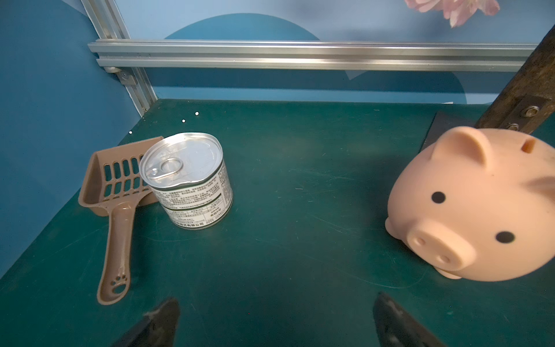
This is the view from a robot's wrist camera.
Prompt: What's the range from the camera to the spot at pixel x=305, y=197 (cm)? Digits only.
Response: 22.6

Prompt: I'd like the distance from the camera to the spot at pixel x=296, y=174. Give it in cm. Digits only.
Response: 24.9

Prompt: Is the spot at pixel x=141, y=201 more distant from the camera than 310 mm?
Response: nope

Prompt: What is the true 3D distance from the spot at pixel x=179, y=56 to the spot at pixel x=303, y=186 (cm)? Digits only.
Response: 29.4

